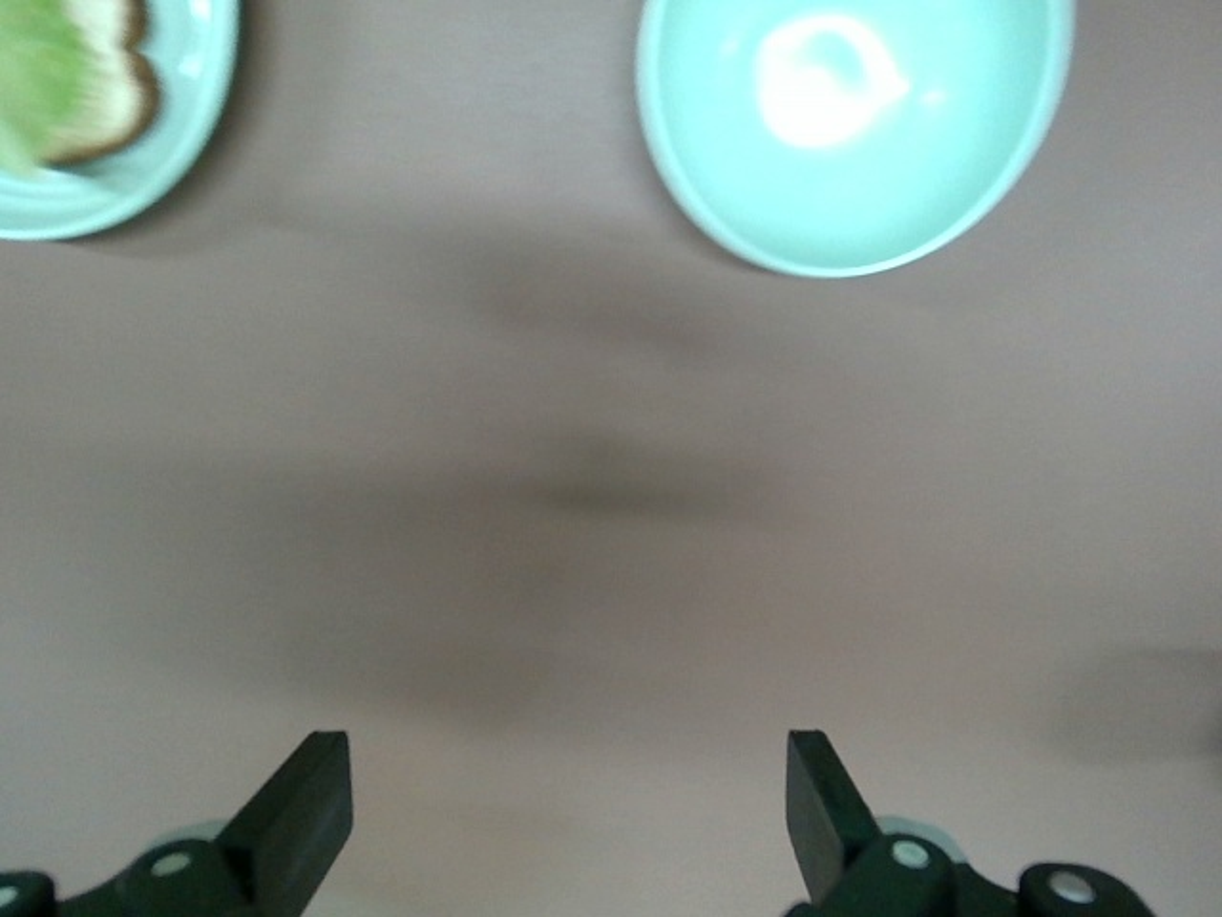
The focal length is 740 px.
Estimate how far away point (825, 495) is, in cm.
35.5
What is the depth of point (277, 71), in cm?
29.0
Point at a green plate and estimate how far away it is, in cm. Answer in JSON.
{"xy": [188, 46], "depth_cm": 27.9}
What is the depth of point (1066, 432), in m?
0.342
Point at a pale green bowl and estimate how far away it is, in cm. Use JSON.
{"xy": [833, 138], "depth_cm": 28.4}
